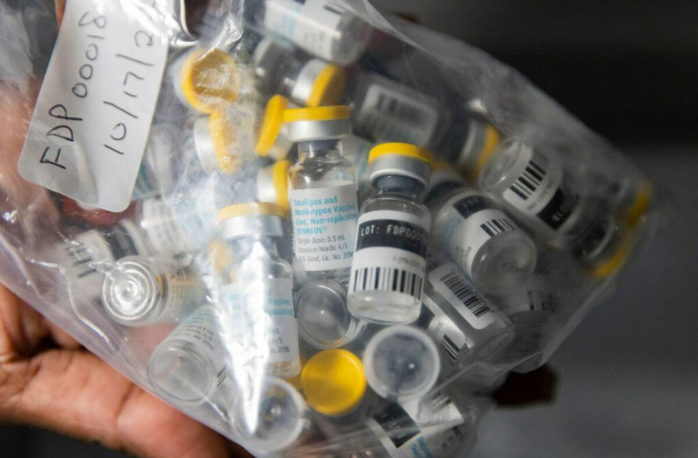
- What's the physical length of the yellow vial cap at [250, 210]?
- Roughly 1.3cm
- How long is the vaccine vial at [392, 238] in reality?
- Roughly 3.7cm
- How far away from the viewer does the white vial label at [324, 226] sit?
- Roughly 18.1cm
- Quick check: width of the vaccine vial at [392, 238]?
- Roughly 1.4cm
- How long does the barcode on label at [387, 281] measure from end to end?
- Roughly 1.4cm
